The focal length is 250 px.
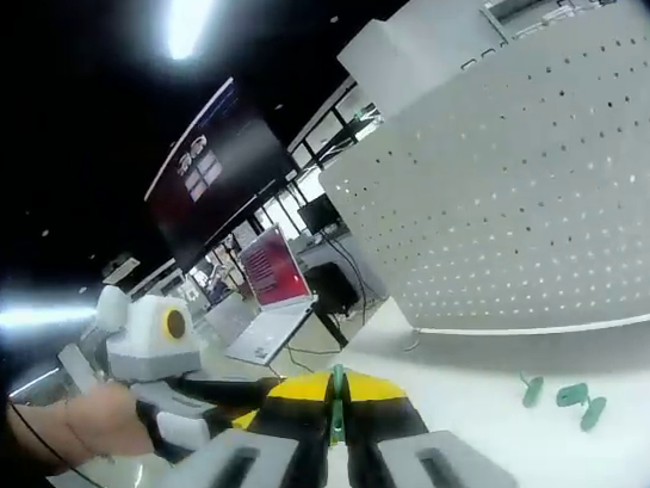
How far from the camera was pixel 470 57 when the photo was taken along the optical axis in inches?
65.96

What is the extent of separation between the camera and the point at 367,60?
7.509ft

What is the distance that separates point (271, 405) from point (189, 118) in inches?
117.62

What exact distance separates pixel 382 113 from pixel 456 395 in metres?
2.913

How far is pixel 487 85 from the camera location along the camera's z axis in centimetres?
17.8

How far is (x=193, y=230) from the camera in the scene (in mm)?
757

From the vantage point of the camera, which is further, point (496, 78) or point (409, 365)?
point (409, 365)

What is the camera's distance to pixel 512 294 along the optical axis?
0.281 metres

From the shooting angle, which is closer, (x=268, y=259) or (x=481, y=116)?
(x=481, y=116)

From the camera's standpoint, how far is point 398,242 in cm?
39.6

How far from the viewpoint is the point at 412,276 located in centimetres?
41.5

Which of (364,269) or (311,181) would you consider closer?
(364,269)

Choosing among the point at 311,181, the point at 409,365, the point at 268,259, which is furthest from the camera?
the point at 311,181

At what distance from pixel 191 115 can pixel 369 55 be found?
6.798 ft

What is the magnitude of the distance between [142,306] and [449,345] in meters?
0.456

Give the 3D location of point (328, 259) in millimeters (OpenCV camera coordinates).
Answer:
(42, 178, 2896)

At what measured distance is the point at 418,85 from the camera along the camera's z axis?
2161 millimetres

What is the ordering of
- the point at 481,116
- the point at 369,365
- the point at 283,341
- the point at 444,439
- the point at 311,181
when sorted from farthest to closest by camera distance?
the point at 311,181
the point at 283,341
the point at 369,365
the point at 481,116
the point at 444,439

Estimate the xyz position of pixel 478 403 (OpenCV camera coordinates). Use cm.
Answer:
(20.8, 21.7, 24.4)

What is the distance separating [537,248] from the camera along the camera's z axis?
0.225 metres

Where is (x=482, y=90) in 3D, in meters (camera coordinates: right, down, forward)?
(0.158, -0.160, 0.185)

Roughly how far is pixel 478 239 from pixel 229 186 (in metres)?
0.618

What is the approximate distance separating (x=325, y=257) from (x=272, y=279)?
2.088 m
